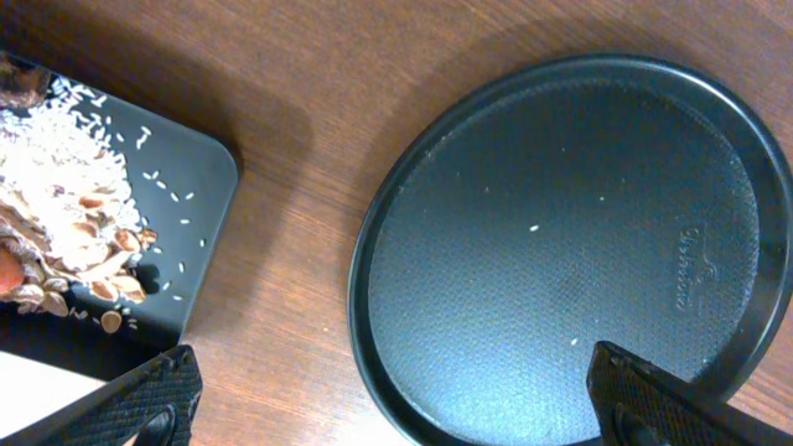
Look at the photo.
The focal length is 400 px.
**Question:** Is the tool tip left of the black tray at column 576, row 223? (Y/N)
**Answer:** Y.

**Question:** How far does the TCP still need to travel forward to reach the level of the black tray at column 576, row 223? (Unit: mm) Just the number.
**Answer:** 218

